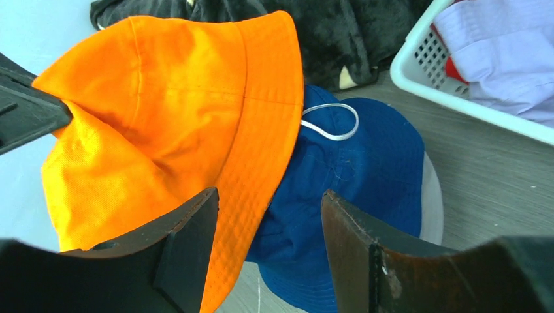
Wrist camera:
Operator: Does a tool sliding straight from the grey hat located at (x=431, y=203) to the orange hat located at (x=170, y=111) move toward the image's left edge?
Robot: Yes.
Operator: If the orange hat located at (x=170, y=111) were nudged slightly rightward in the image, would it get farther sideways from the grey hat located at (x=431, y=203)?
Robot: No.
